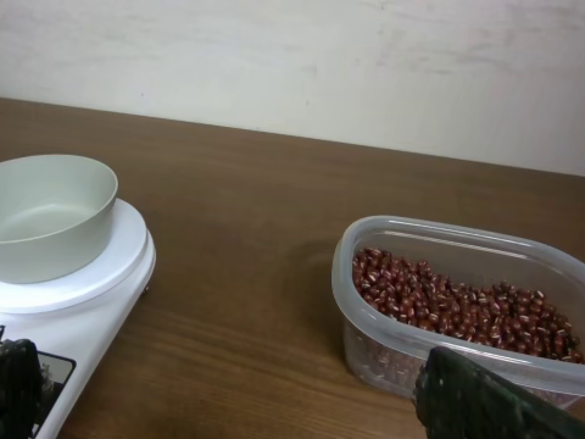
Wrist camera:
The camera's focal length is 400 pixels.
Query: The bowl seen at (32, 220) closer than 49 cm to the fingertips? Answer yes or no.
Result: Yes.
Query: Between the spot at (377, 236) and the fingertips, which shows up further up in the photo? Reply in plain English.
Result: The spot at (377, 236) is further up in the photo.
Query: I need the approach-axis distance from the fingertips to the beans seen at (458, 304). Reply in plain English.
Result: Depth-wise, along the approach, the beans seen at (458, 304) lies in front of the fingers by 13.9 cm.
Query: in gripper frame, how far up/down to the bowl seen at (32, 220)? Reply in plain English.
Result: The up/down move of the end effector in its own frame that lines it up with the bowl seen at (32, 220) is 6.7 cm down.
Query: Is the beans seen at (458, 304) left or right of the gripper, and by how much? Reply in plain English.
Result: The lateral move that lines the hand up with the beans seen at (458, 304) is 14.5 cm to the right.
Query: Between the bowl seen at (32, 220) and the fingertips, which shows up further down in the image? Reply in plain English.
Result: In the image, the fingertips appear further down.
